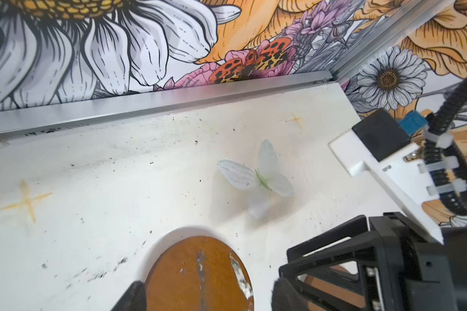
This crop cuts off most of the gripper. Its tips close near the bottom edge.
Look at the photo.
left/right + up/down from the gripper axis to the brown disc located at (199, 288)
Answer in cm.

1 cm to the left, then 11 cm down.

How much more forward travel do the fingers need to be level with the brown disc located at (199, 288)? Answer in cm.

Roughly 9 cm.

